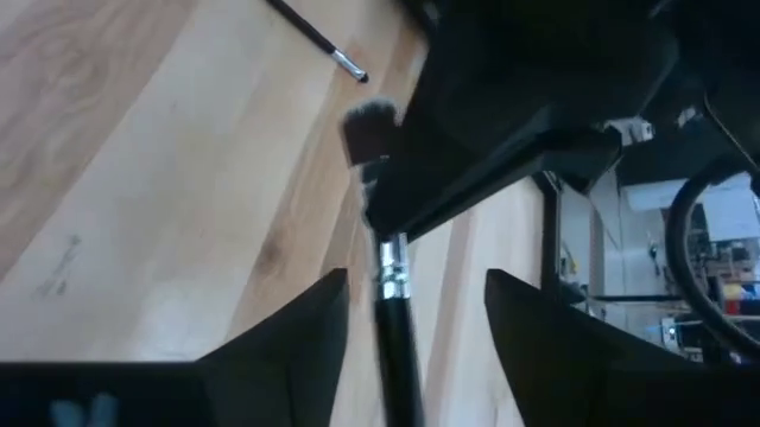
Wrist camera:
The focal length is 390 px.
The vertical direction in the picture that takes the silver ferrule at (392, 260) to the black-handled brush at (315, 37) is up.
Judged by distance to the camera, the black-handled brush at (315, 37) versus the silver ferrule at (392, 260) is farther.
